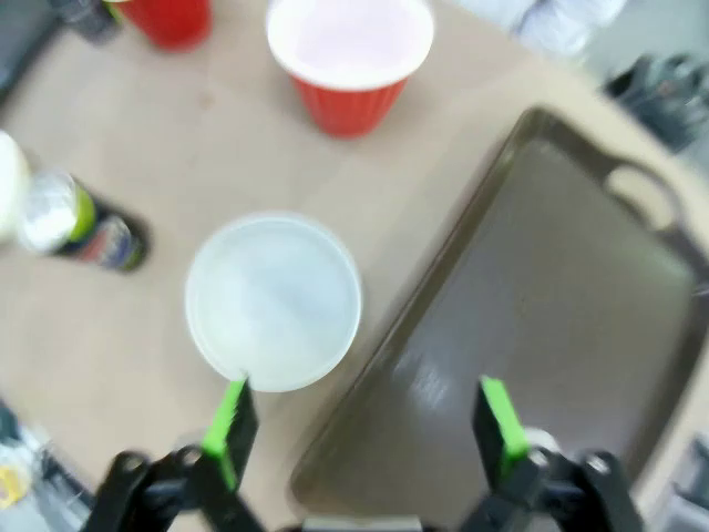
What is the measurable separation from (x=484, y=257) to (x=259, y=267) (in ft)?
0.56

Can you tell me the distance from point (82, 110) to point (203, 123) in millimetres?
143

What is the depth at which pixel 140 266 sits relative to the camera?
29.4cm

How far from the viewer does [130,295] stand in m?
0.29

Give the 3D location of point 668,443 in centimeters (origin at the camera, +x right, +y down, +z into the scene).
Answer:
(31.8, 17.2, 29.3)

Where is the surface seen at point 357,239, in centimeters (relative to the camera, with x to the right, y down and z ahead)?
(0.1, -2.6, 30.2)

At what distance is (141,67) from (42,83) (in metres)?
0.14

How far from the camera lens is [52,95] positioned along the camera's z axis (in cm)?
30.9

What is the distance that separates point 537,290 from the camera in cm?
29.8

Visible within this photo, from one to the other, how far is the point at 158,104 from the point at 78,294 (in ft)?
0.60

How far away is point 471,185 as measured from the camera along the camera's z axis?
310 millimetres

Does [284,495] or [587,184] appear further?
[587,184]

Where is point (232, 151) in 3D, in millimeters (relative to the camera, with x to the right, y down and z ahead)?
(-100, -100, 306)

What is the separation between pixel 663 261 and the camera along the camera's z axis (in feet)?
1.00

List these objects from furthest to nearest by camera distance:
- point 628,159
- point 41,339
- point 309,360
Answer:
point 628,159, point 41,339, point 309,360

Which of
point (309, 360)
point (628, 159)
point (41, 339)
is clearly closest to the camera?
point (309, 360)

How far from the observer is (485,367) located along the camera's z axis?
29.1 centimetres

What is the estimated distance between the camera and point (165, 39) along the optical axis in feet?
0.96

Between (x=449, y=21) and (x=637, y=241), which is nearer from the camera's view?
(x=637, y=241)

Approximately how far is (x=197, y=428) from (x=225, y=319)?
0.09 metres

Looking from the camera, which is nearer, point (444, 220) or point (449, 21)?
point (444, 220)

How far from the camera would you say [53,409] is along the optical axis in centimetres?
28.1

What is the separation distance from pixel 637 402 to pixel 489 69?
13.24 inches
